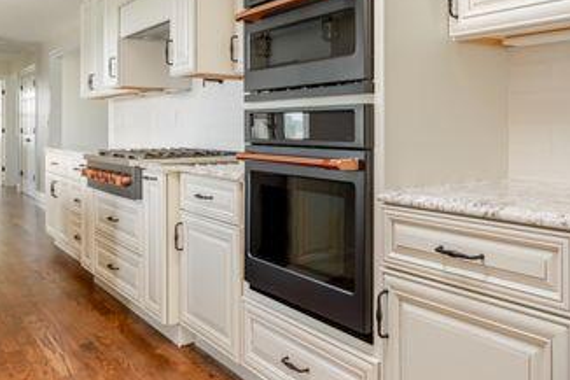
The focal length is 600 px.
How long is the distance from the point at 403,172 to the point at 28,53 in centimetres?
931

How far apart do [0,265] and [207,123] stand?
2171 mm

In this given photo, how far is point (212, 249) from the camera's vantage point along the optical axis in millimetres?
2725

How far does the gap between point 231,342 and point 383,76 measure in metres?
1.39

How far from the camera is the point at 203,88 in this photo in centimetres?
407

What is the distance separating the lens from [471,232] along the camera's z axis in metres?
1.51

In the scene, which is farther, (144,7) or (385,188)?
(144,7)

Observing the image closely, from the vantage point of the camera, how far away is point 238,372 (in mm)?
2666

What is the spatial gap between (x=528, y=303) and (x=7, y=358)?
8.28 feet

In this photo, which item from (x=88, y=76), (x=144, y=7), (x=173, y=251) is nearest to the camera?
(x=173, y=251)

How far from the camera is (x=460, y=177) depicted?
77.0 inches

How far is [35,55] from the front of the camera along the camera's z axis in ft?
30.5

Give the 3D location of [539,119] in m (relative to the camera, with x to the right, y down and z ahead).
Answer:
(0.87, -0.24, 1.99)

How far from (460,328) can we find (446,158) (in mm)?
575

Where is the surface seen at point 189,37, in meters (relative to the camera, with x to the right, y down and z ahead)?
(-0.50, -0.81, 3.15)

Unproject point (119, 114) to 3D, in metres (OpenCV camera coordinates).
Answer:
(-1.56, -0.72, 5.76)

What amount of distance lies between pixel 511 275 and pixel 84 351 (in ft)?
7.53

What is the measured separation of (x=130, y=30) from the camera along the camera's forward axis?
4.02 m

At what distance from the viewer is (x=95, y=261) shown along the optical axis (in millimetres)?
4136

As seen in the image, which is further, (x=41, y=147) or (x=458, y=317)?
(x=41, y=147)

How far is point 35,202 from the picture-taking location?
8.80 meters

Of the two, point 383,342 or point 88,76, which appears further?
point 88,76

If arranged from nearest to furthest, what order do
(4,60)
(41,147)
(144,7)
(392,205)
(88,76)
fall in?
1. (392,205)
2. (144,7)
3. (88,76)
4. (41,147)
5. (4,60)
